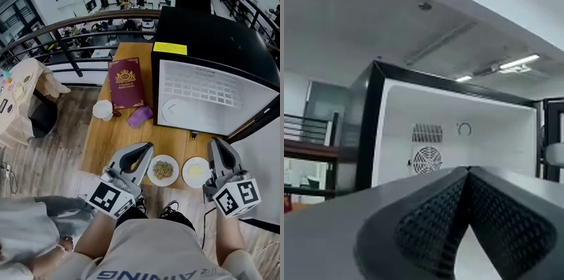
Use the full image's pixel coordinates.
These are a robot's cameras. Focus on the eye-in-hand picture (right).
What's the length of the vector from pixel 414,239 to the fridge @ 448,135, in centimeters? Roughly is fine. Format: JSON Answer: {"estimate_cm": 50}
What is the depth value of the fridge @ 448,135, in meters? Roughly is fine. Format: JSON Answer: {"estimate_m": 0.58}
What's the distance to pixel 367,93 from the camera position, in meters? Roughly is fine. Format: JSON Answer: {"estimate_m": 0.27}
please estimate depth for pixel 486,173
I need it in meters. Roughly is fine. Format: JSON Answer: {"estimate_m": 0.11}
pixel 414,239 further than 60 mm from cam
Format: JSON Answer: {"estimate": true}
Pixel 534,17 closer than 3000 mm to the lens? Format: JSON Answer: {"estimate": true}
